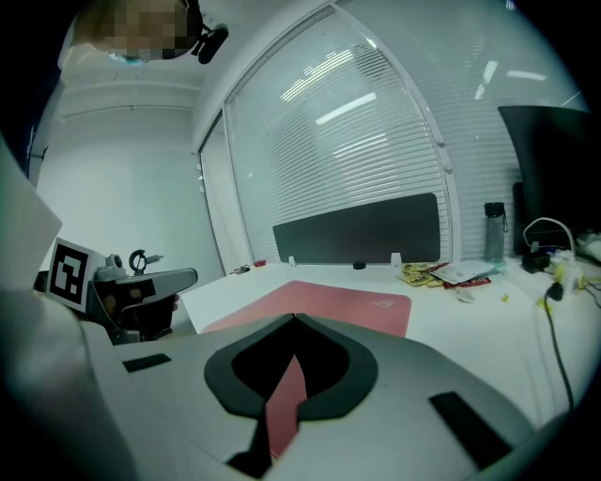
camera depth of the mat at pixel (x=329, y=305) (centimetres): 36.5
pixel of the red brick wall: Can't see any red brick wall
